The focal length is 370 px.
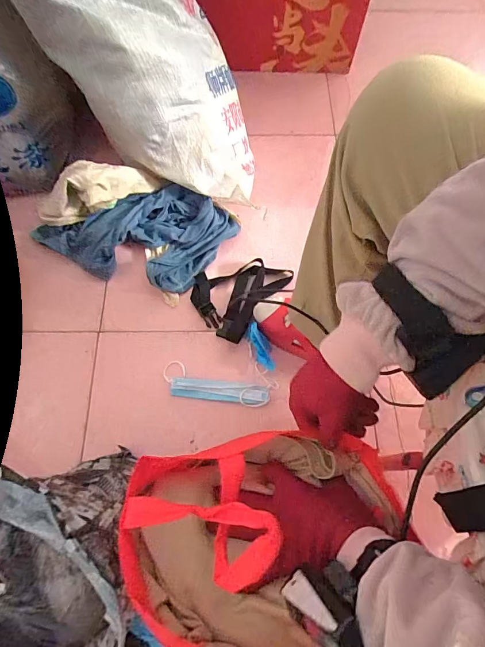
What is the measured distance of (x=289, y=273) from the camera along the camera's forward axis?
726 millimetres

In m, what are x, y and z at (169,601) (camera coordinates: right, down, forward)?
(-0.064, 0.246, 0.324)

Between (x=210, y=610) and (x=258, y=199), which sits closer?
(x=210, y=610)

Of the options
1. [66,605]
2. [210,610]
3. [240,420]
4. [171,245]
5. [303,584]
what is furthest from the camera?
[171,245]

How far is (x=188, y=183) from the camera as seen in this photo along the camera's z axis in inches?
26.85

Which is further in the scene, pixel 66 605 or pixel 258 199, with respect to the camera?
pixel 258 199

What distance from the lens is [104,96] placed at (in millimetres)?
587

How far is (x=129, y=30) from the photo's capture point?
52.7cm

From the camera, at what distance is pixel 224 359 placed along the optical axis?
672 millimetres

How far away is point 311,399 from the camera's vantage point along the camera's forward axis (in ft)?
1.096

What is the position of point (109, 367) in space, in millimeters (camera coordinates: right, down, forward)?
(-243, 80, 668)

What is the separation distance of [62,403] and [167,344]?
0.688ft

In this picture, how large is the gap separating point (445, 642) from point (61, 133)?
89.3cm

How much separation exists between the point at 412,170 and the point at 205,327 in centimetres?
45.4

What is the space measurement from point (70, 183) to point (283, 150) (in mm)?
483

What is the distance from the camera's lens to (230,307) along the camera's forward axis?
27.70 inches

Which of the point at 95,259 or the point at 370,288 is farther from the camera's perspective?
the point at 95,259

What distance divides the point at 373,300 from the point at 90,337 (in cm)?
56.4

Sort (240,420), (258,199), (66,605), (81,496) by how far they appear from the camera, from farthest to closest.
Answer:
(258,199), (240,420), (81,496), (66,605)

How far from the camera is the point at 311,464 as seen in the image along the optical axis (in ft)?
1.233

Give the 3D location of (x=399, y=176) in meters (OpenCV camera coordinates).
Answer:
(0.142, -0.133, 0.330)

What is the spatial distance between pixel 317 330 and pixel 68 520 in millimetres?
396

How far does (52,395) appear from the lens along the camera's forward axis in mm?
655
